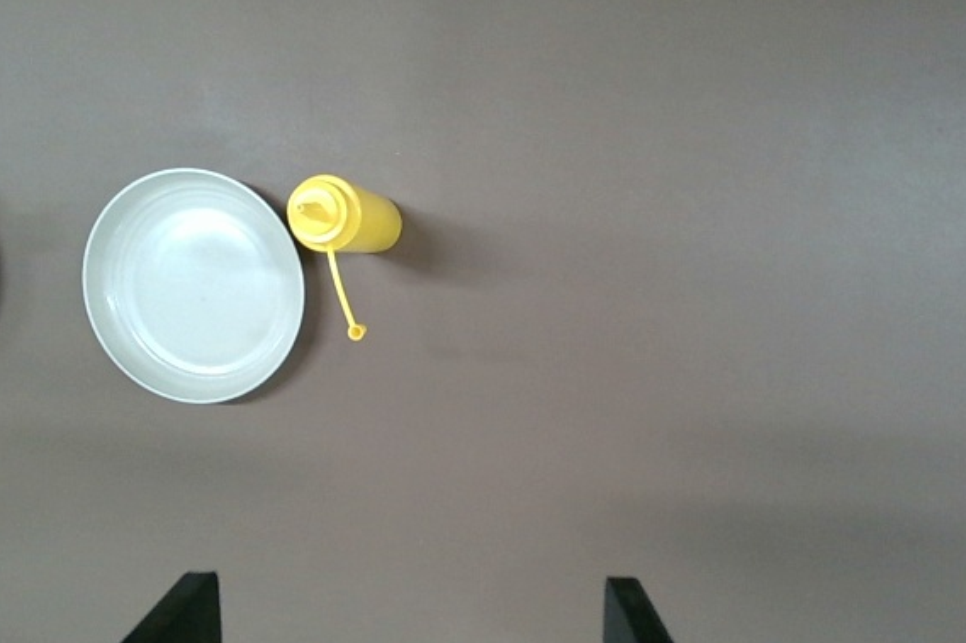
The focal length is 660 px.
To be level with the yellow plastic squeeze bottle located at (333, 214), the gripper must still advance 0.26 m.
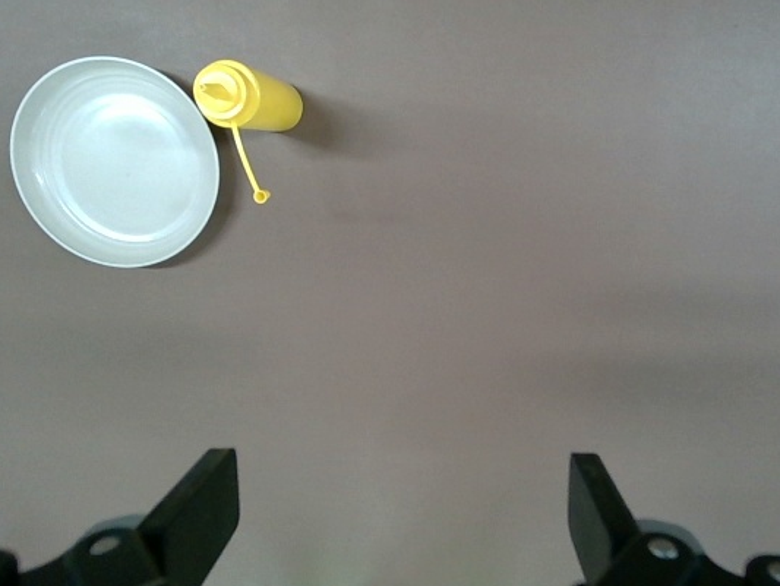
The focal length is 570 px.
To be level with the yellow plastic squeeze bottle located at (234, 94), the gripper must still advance 0.26 m.
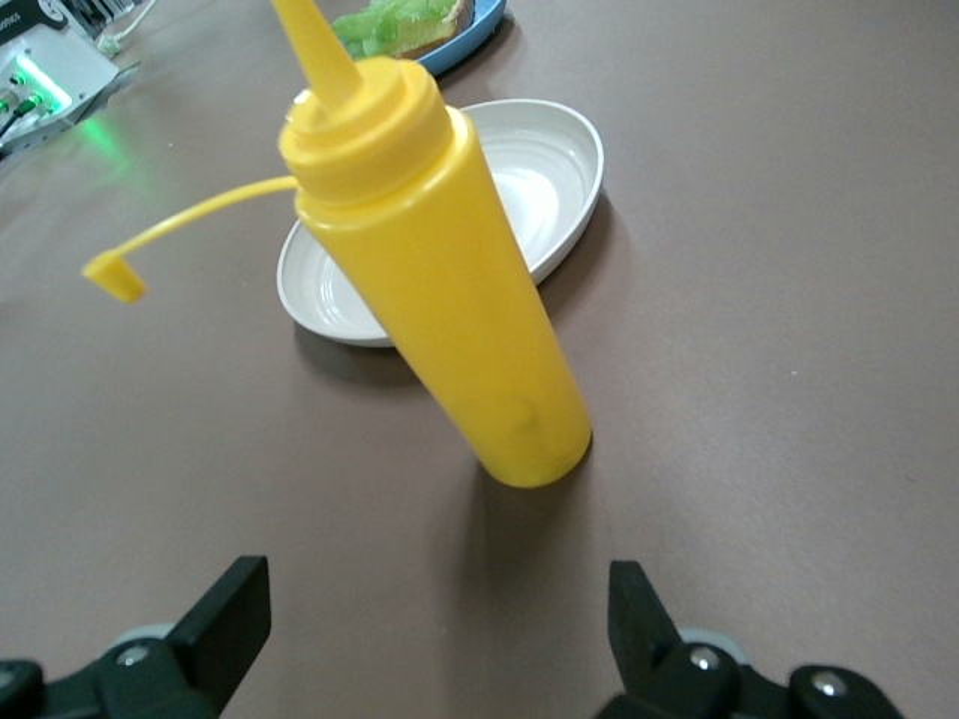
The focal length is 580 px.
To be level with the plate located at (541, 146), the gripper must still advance 0.21 m.
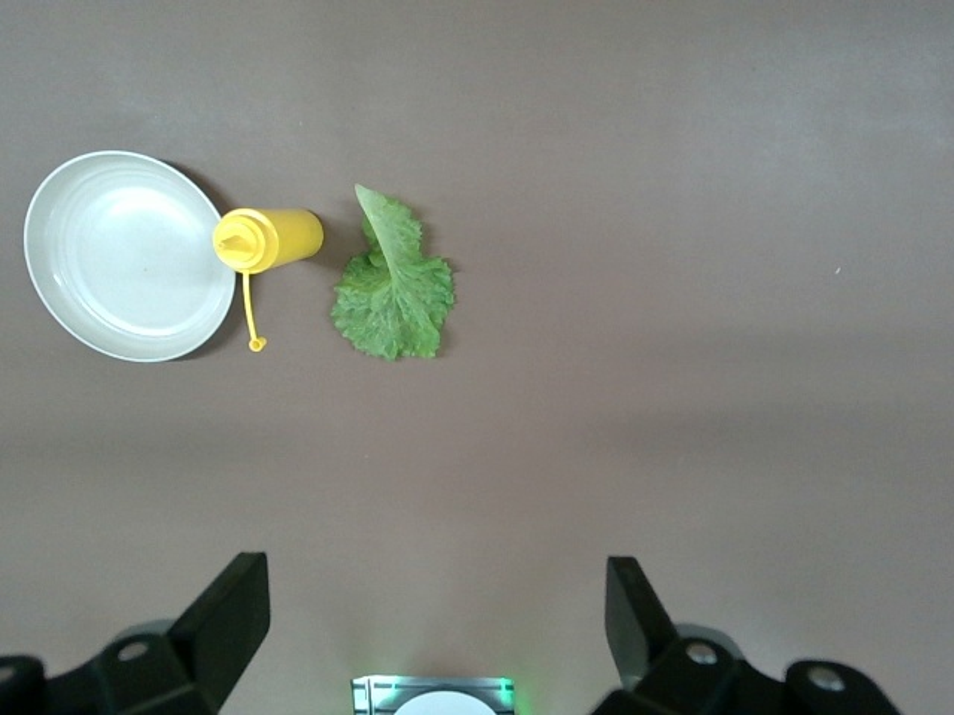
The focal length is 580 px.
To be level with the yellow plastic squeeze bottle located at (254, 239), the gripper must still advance 0.26 m.
